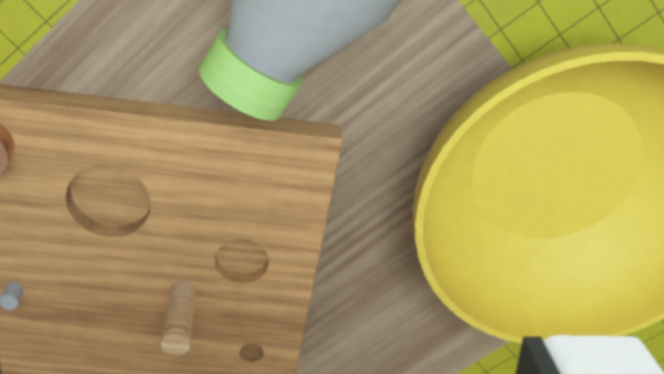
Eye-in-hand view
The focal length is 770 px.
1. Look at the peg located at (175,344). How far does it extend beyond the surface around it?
3.1 cm.
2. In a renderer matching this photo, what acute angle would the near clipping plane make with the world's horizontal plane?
30 deg.
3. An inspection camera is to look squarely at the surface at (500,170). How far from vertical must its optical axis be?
0 deg.
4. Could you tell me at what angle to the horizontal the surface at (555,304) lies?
58 deg.
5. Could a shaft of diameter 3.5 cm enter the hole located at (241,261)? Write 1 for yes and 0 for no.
0
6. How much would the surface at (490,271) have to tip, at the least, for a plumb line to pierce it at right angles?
41 deg.
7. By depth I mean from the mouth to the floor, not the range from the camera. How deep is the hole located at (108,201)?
0.8 cm.
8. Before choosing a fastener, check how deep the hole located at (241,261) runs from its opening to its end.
0.6 cm.
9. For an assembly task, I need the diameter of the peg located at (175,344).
1.0 cm.
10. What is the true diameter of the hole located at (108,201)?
3.1 cm.
